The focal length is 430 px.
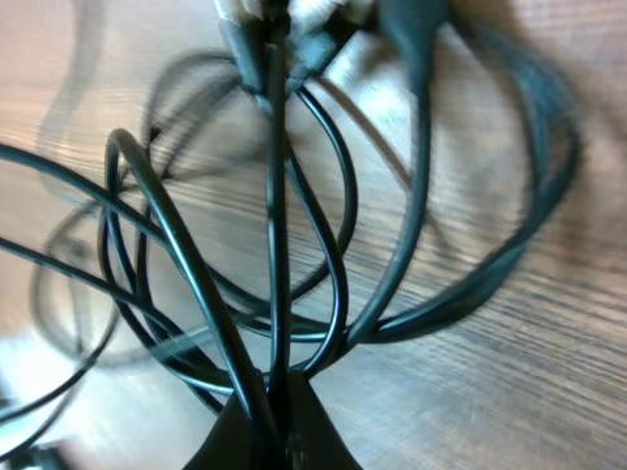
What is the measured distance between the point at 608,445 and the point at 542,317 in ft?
0.104

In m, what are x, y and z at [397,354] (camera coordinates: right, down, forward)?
(0.026, 0.037, 0.135)

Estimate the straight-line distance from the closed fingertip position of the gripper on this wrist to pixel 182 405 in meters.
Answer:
0.171

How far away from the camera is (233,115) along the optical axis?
15.9 cm

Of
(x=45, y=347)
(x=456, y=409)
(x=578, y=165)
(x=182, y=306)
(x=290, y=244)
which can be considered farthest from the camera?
(x=45, y=347)

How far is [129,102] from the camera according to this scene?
0.674 feet

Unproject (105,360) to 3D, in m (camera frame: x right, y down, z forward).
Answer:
(-0.157, 0.095, 0.306)

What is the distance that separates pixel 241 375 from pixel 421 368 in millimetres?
76

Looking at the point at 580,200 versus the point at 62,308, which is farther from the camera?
the point at 62,308

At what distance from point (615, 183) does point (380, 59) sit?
63mm

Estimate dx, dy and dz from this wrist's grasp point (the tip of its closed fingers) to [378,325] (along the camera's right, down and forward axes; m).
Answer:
(0.028, -0.007, 0.039)

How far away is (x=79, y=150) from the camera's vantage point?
10.14 inches

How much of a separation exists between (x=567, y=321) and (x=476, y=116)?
0.172 feet

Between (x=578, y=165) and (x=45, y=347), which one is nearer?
(x=578, y=165)

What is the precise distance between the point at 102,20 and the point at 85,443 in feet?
1.247

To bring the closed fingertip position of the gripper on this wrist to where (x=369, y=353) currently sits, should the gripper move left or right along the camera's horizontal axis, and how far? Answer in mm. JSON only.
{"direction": "right", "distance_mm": 27}

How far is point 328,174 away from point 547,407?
0.087 metres

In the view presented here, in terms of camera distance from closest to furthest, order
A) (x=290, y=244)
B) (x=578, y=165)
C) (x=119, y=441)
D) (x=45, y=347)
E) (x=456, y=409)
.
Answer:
(x=578, y=165) → (x=456, y=409) → (x=290, y=244) → (x=119, y=441) → (x=45, y=347)

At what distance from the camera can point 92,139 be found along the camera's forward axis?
242mm

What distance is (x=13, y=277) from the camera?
440 millimetres

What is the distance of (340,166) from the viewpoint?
0.133 meters

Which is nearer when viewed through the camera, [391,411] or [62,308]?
[391,411]

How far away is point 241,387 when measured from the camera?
7.2cm

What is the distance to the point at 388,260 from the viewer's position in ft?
0.426

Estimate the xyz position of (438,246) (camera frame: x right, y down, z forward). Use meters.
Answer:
(0.034, 0.003, 0.119)

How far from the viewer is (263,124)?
0.150 meters

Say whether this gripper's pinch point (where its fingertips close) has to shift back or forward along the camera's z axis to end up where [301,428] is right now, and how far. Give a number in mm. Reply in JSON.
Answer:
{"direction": "back", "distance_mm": 29}
